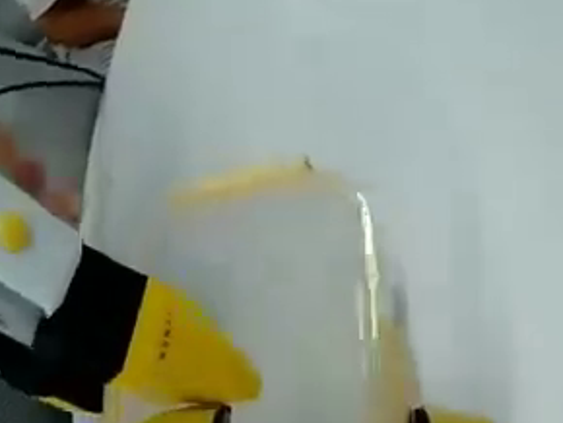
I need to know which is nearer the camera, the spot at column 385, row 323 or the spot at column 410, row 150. the spot at column 385, row 323
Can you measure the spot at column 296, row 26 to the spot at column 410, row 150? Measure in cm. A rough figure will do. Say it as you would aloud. fifteen centimetres
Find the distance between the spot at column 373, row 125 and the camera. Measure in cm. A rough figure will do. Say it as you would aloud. twenty-four centimetres
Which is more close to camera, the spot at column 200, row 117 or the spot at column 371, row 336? the spot at column 371, row 336
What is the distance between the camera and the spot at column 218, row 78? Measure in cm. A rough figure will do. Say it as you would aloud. thirty-one centimetres
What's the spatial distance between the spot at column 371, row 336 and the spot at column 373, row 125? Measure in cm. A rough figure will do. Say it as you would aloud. thirteen centimetres
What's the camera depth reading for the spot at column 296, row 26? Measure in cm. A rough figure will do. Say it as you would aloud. thirty-one centimetres
